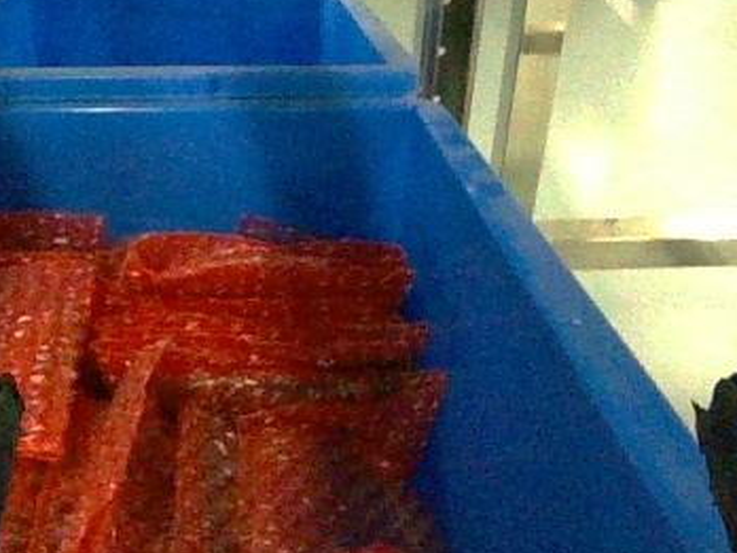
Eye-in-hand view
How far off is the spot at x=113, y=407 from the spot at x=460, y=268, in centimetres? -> Approximately 14.7 cm
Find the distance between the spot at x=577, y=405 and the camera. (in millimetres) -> Approximately 230 mm
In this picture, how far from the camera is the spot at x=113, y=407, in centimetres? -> Approximately 32.8 cm
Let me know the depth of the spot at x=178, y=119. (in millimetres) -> Approximately 448 mm
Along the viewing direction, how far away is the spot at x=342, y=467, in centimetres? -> Approximately 36.1 cm
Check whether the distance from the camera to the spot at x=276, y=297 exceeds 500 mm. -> No
